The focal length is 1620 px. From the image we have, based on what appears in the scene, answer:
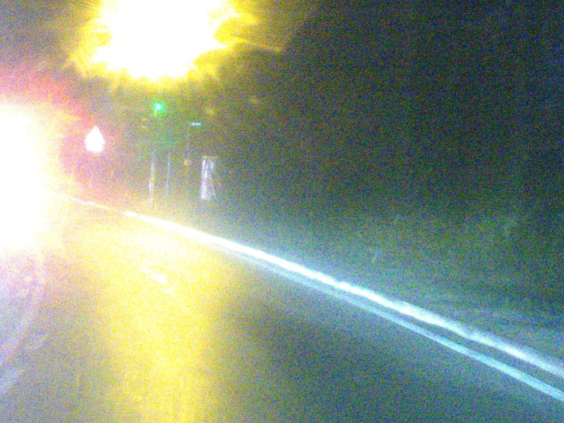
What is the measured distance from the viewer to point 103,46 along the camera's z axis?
7103 centimetres

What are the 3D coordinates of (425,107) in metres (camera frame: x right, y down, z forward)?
(2.35, -1.69, 26.52)

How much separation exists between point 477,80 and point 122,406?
16832 millimetres

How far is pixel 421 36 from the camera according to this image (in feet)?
85.0

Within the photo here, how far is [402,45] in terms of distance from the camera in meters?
28.9

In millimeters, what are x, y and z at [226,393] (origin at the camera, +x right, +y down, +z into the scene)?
(-408, 1326, 11897)

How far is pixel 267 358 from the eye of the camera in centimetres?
1412

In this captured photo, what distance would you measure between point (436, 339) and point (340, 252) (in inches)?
492

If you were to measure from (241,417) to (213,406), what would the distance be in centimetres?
66

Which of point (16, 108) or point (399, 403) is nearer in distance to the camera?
point (399, 403)

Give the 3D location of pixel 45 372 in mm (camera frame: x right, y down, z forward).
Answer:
(-1911, 1289, 13072)

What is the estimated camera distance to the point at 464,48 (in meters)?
28.3

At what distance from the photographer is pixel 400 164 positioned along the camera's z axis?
26.7 metres

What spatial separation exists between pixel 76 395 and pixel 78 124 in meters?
60.2

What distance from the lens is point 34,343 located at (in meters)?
15.1

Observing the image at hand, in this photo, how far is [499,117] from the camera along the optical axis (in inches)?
1043

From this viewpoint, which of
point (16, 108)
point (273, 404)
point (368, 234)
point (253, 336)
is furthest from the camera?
point (16, 108)

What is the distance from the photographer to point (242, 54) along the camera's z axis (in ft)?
137

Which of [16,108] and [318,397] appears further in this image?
[16,108]

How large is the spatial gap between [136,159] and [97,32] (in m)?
5.76

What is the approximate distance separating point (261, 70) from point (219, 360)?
26621 mm

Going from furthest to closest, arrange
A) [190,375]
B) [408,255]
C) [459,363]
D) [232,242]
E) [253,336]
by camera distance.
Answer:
[232,242]
[408,255]
[253,336]
[459,363]
[190,375]

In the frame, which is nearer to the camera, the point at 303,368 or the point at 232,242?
the point at 303,368
